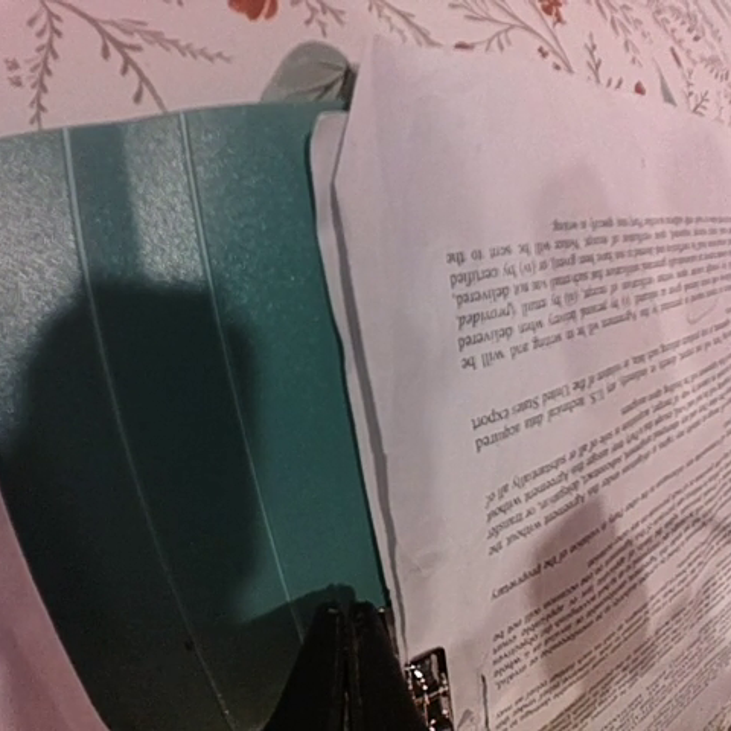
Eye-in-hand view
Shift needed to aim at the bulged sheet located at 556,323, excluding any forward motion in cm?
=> Right 5.0 cm; up 4.5 cm
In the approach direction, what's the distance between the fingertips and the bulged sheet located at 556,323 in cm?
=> Around 4.7 cm
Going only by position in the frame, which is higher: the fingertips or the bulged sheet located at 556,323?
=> The bulged sheet located at 556,323
